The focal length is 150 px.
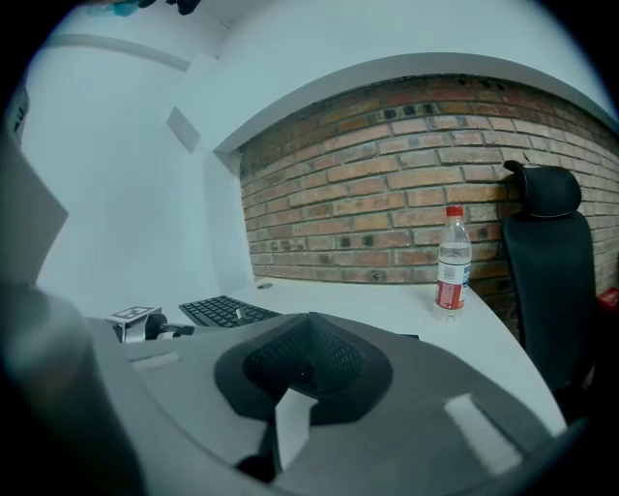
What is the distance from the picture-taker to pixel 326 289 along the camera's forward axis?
20.45 inches

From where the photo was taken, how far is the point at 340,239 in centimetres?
52.6

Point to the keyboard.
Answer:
(223, 313)

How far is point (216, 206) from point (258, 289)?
45.7 cm

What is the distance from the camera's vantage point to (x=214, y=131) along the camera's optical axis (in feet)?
1.821

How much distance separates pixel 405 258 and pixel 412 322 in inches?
8.81

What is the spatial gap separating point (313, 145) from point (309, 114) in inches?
6.26

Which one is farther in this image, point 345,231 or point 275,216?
point 275,216

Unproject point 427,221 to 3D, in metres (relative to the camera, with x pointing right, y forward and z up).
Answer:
(0.369, 0.380, 0.072)

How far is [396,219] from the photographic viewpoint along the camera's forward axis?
0.428 meters

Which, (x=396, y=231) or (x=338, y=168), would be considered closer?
(x=396, y=231)

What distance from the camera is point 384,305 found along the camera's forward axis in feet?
1.169

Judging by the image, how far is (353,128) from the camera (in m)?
0.438

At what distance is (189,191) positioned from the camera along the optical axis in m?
0.627

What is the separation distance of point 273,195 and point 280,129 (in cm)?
32.5

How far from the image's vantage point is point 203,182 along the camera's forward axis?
588 millimetres

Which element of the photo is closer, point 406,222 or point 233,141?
point 406,222

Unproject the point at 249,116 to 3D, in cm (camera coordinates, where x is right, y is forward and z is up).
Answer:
(-24.5, 45.5, 51.7)
